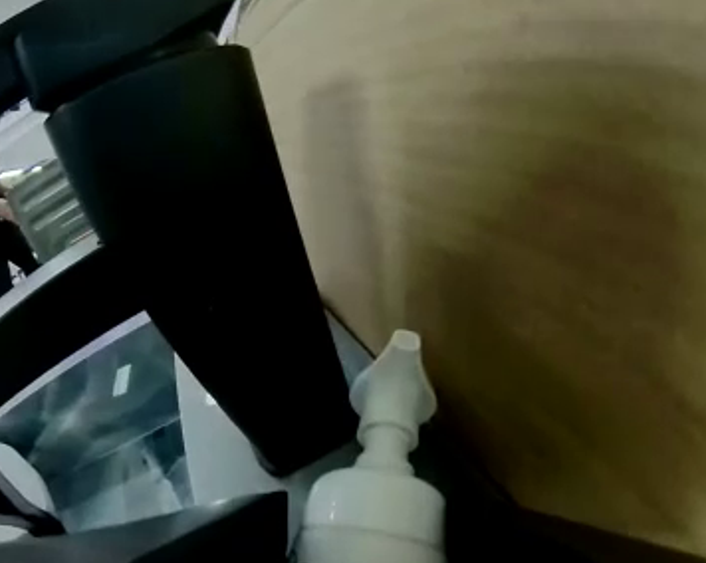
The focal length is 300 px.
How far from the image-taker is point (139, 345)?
0.280 metres

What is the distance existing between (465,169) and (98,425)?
0.437m

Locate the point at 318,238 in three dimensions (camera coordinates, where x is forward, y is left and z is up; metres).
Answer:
(0.177, 0.020, 0.025)

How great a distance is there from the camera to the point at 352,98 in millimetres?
92

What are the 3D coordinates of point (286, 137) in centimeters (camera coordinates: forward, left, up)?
(15.6, 3.4, 7.6)

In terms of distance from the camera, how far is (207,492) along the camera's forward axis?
0.114 metres

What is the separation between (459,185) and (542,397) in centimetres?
5.7

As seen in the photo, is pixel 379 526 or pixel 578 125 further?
pixel 379 526

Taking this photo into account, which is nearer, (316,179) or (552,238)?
(552,238)

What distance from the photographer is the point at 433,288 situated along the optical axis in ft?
0.307

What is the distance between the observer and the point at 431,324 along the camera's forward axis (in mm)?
102

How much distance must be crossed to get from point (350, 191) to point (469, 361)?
77 millimetres

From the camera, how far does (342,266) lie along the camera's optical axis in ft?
0.525

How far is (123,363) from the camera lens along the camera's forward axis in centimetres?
27.5

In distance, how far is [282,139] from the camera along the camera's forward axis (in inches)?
6.40

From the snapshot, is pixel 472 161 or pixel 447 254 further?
pixel 447 254

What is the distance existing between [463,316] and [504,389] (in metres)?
0.025

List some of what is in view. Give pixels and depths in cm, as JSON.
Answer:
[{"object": "bottle", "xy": [371, 530], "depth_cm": 6.1}]
